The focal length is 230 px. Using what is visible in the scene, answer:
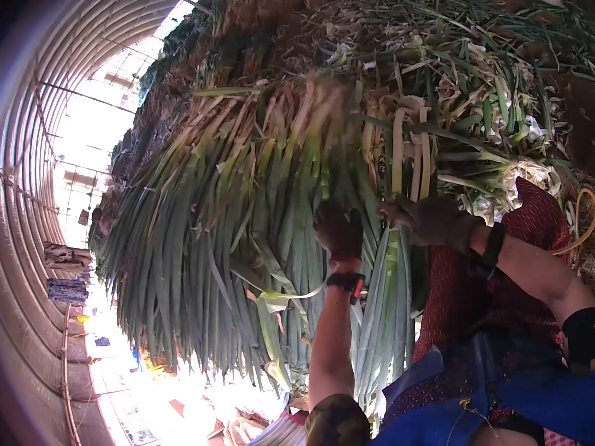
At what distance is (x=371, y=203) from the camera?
1.817 feet

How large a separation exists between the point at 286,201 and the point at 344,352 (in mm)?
383

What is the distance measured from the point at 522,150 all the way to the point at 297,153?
0.838 metres

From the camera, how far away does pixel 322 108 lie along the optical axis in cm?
61.0

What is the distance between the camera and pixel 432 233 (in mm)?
323

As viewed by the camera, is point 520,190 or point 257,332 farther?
point 257,332

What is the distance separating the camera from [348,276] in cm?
41.7

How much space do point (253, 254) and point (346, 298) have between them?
0.255m

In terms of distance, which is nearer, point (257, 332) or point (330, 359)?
point (330, 359)

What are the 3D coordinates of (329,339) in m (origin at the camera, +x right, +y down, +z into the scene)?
(0.048, 0.197, 0.348)

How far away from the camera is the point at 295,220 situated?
1.849ft

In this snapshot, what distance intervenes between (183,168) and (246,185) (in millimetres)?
244

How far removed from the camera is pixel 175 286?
1.784ft

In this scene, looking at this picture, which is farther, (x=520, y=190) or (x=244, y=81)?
(x=244, y=81)

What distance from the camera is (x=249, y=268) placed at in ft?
1.759

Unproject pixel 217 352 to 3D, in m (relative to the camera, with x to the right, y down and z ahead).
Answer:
(-0.248, 0.372, 0.569)

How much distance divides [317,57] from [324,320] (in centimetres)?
155.7

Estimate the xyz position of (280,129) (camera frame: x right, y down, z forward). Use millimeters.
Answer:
(-54, -261, 605)

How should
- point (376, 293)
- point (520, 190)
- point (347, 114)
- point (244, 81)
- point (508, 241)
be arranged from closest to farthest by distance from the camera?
1. point (508, 241)
2. point (520, 190)
3. point (376, 293)
4. point (347, 114)
5. point (244, 81)

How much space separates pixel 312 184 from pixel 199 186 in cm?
33.1

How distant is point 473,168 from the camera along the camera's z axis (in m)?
0.605

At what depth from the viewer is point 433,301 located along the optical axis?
0.380m

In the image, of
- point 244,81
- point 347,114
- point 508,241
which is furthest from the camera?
point 244,81
